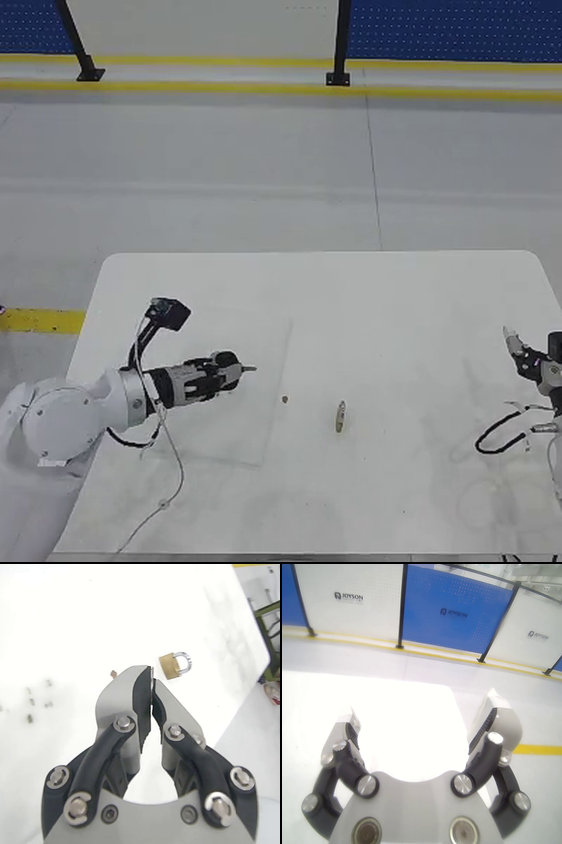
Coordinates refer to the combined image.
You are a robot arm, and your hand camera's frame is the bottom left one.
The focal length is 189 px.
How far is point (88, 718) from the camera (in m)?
0.250
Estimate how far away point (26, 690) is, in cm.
21.1
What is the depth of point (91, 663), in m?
0.266
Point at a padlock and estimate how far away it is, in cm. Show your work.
Location: (173, 665)
Endpoints: (172, 652), (181, 676)
Size in the image = sqrt((181 - 172)^2 + (676 - 652)^2) = 26 px
True size: about 4.4 cm
Distance = focal length * true size / size in the image = 189 * 4.4 / 26 = 32.0 cm
